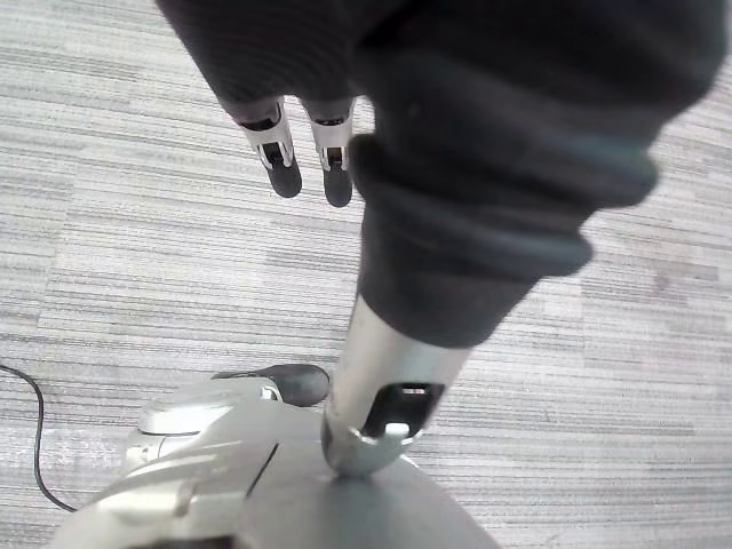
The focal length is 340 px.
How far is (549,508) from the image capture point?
2.031 ft

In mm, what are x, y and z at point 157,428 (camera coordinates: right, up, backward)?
(-176, -116, -278)

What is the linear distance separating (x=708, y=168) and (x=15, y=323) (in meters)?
1.391

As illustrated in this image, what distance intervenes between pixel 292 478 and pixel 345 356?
0.179ft

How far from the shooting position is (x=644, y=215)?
74.5 cm

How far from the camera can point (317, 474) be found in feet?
0.375

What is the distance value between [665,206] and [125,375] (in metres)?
1.091

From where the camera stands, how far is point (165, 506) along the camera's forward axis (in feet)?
0.254

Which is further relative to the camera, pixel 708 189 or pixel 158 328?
pixel 708 189

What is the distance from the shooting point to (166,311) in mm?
557

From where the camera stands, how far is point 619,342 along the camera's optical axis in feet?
2.253

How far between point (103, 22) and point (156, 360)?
2.007 feet

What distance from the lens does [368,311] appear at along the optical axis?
2.83 inches

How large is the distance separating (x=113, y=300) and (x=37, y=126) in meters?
0.328

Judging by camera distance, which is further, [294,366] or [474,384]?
[474,384]

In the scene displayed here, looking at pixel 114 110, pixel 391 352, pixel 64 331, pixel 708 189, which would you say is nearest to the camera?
pixel 391 352

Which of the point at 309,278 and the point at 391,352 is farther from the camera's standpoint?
the point at 309,278

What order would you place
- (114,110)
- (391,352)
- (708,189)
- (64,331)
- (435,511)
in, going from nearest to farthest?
(391,352) < (435,511) < (64,331) < (114,110) < (708,189)

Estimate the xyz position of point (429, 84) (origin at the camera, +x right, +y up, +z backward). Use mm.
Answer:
(7, 27, -46)

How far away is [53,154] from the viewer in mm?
568

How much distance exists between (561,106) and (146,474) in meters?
0.161

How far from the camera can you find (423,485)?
118 millimetres

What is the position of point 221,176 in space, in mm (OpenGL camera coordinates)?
(-270, 188, -604)
